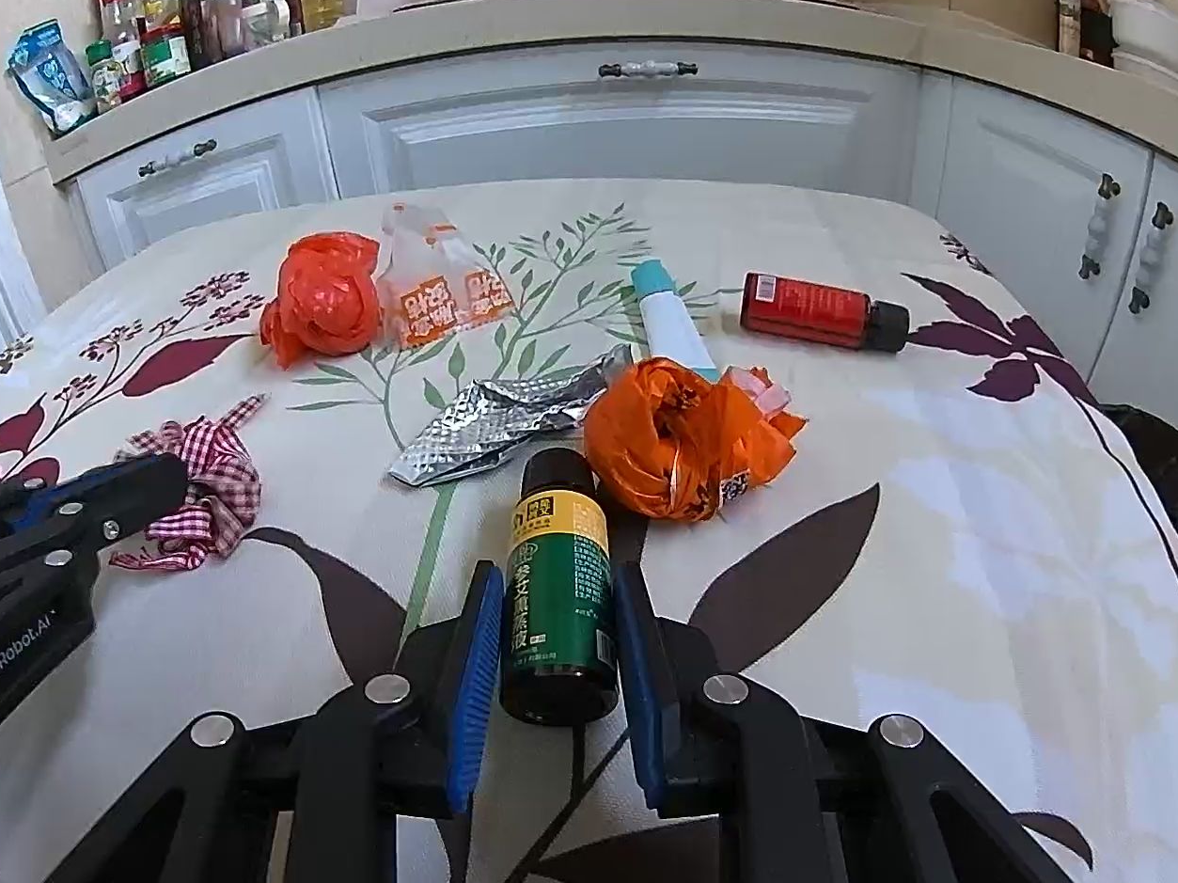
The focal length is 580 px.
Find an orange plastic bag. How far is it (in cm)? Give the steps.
Pixel: (675, 443)
Edge pixels: (636, 365), (737, 494)
Apparent size = sqrt((737 - 636)**2 + (494 - 365)**2) = 164 px
Actual size ~ 4.3 cm
Depth = focal length * actual size / apparent size = 580 * 4.3 / 164 = 15.2 cm
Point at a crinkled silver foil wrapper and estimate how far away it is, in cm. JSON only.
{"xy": [492, 417], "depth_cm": 17.8}
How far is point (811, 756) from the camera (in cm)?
6.6
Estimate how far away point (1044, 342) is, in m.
0.21
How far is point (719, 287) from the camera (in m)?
0.26
